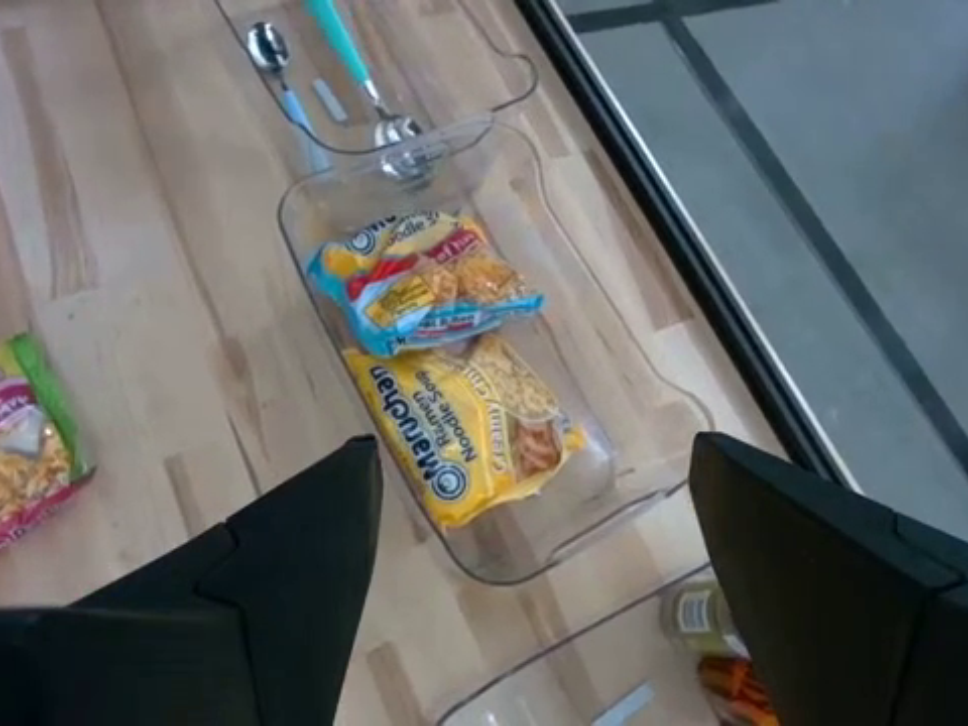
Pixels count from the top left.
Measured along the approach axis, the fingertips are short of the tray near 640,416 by 13.5 inches.
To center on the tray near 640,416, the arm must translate right.
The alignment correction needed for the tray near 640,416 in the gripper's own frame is 3.9 inches to the right and 6.0 inches down.
